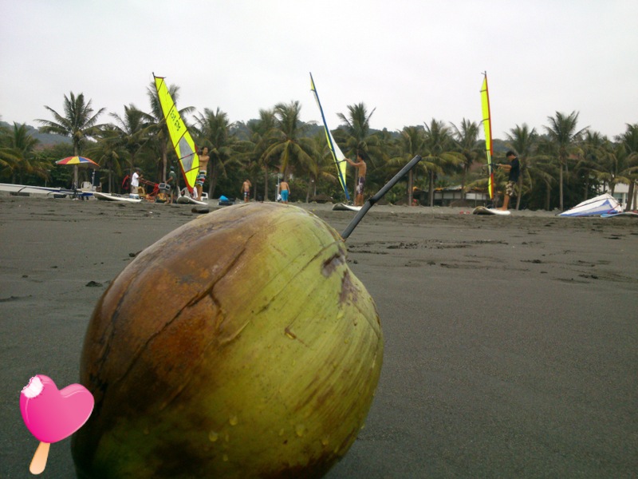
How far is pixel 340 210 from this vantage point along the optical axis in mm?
14609

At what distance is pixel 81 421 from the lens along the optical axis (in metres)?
0.71

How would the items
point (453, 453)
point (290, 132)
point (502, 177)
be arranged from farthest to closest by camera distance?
point (502, 177) > point (290, 132) > point (453, 453)

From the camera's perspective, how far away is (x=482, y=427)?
1.36m

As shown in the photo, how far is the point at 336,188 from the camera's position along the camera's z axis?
200 ft

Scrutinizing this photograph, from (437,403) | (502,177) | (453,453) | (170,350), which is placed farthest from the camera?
(502,177)

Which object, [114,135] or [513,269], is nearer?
[513,269]

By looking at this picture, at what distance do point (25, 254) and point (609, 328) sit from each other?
3846 millimetres

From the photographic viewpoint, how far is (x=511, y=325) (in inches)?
92.9

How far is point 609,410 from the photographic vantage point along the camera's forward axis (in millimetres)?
1490

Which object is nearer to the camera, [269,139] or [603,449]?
[603,449]

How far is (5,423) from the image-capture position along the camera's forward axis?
124 centimetres

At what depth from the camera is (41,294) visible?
8.45 ft

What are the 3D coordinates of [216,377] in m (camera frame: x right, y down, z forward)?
(-0.16, 0.21, 0.79)

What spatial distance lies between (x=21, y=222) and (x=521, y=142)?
5012 cm

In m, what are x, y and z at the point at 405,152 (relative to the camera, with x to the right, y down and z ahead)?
(8.39, -8.47, 50.56)

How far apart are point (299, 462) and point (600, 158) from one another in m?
57.8

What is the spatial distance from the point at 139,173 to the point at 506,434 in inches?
936

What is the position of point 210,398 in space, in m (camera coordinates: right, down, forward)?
(-0.16, 0.24, 0.79)

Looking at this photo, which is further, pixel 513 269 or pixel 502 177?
pixel 502 177

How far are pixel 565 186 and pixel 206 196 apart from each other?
4323cm

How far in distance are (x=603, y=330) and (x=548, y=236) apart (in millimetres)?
5398

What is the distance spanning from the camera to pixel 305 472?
0.88 meters
